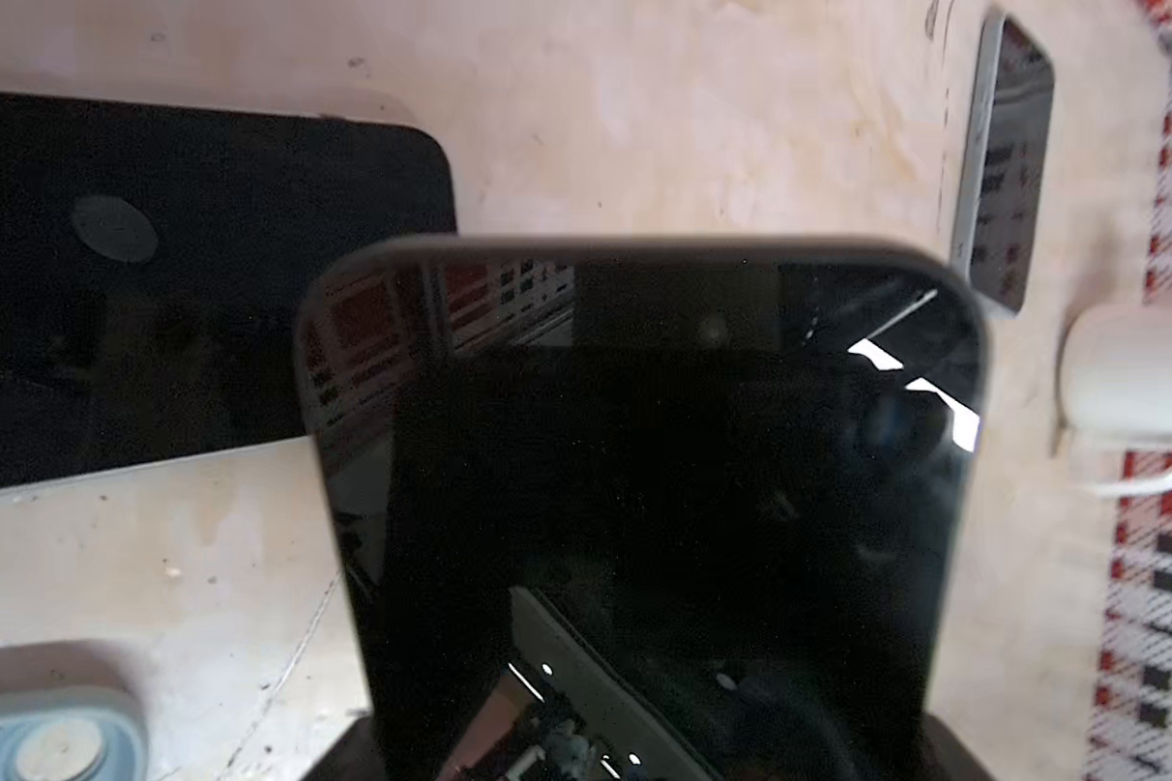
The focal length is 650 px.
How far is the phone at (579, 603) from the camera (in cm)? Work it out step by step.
Actual size: about 6.7 cm
Edges: (353, 602), (940, 606)
Size in the image = sqrt((940 - 353)^2 + (606 - 602)^2) = 587 px
Depth = focal length * actual size / size in the image = 650 * 6.7 / 587 = 7.4 cm
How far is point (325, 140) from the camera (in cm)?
15.4
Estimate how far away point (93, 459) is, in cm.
13.2
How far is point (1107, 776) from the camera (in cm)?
57.7
